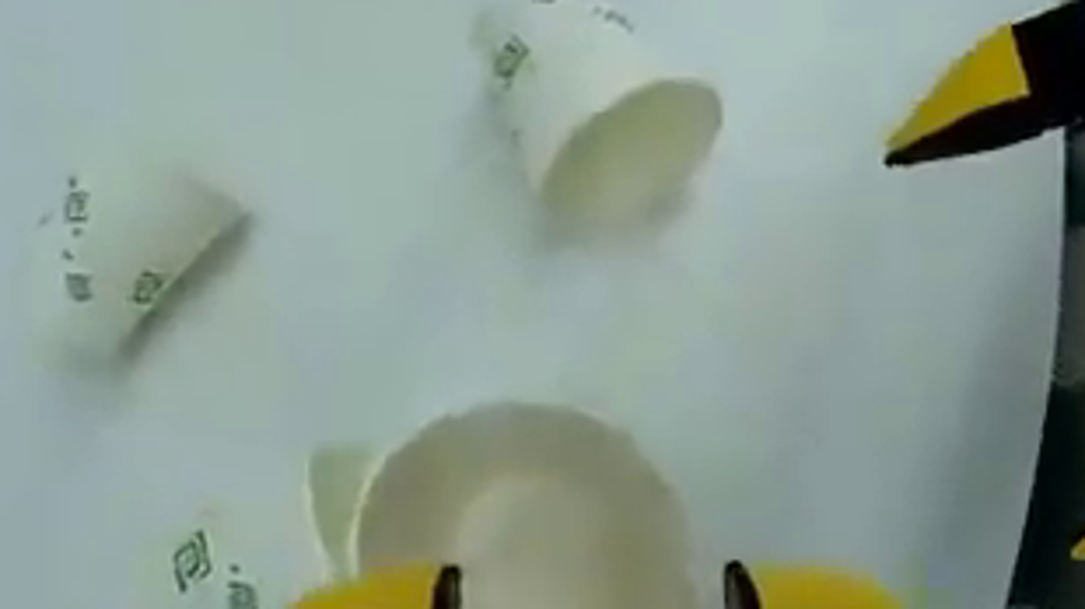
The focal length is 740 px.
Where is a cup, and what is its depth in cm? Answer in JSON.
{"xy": [614, 127], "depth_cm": 24.1}
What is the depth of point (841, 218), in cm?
28.7
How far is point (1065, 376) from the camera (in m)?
0.32
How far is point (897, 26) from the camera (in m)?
0.33
